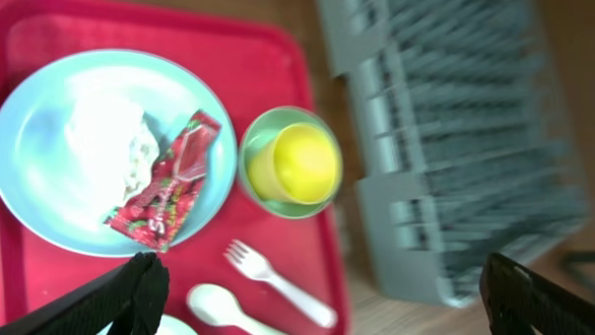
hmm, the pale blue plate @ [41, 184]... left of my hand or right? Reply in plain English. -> To line up with the pale blue plate @ [41, 184], the gripper must shift left.
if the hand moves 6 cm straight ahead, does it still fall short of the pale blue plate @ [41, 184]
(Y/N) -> Y.
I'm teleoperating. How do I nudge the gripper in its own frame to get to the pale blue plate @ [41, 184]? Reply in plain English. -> In the gripper's frame, the offset from the fingertips to the pale blue plate @ [41, 184] is 22.8 cm to the left, 6.6 cm down and 15.3 cm forward.
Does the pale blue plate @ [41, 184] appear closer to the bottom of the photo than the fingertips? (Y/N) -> N.
